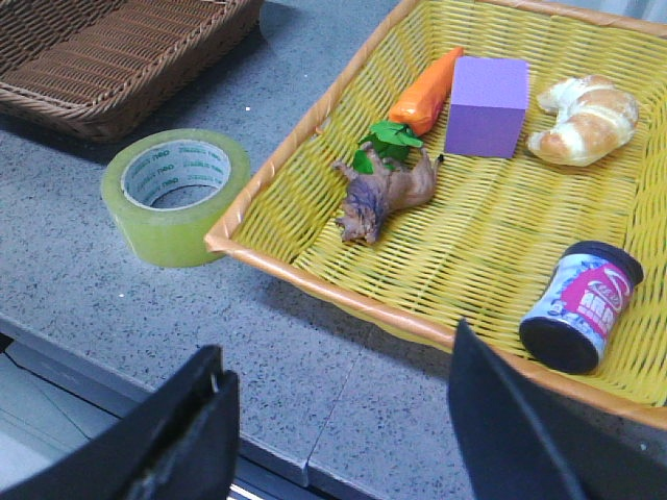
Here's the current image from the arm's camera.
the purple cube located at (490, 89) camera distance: 16.8 in
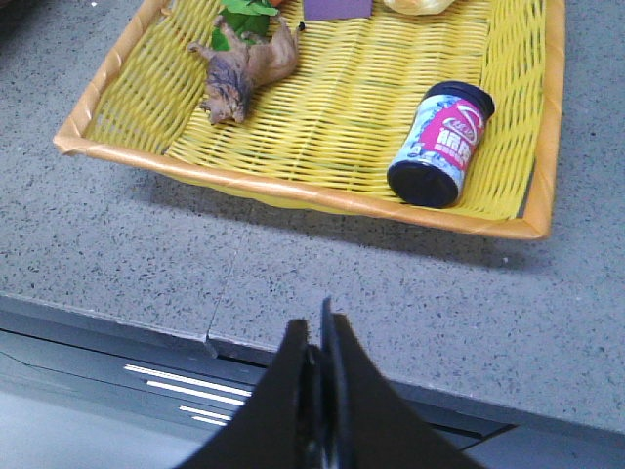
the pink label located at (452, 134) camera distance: 12.0 in
